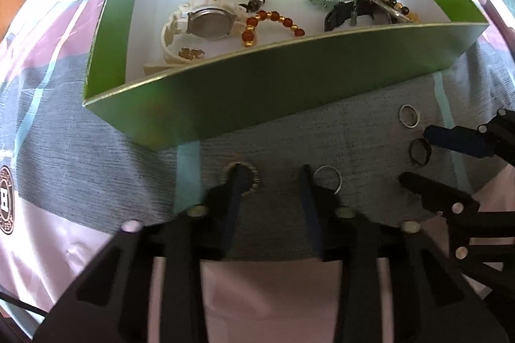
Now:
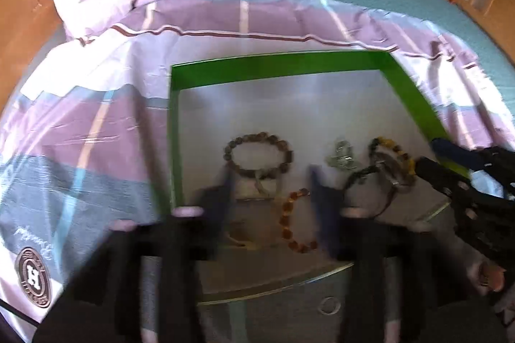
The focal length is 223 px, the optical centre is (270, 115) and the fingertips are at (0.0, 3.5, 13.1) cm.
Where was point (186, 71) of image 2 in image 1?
out of view
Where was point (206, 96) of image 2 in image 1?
out of view
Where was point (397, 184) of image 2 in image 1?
[398, 16]
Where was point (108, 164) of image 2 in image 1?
[75, 46]
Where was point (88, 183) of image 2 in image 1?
[56, 71]
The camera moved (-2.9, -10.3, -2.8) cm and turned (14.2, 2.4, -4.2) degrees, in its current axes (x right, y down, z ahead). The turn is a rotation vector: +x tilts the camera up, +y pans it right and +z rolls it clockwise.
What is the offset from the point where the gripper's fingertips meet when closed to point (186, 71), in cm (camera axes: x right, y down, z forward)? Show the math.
Match in image 1: out of view, so can't triangulate
Estimated depth ≈ 20.5 cm
Right of the camera ≈ -8.2 cm
Down from the camera ≈ -4.3 cm
Offset = (right, down, depth) - fingertips = (-8.2, -4.3, 20.5) - (0.0, 3.5, 13.1) = (-8.2, -7.8, 7.4) cm
Is that point where the fingertips would close? no
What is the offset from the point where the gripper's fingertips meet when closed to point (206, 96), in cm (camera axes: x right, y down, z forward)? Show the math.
Match in image 1: out of view, so can't triangulate
Estimated depth ≈ 23.9 cm
Right of the camera ≈ -7.1 cm
Down from the camera ≈ -2.1 cm
Offset = (right, down, depth) - fingertips = (-7.1, -2.1, 23.9) - (0.0, 3.5, 13.1) = (-7.1, -5.6, 10.8) cm
Is that point where the fingertips would close? no
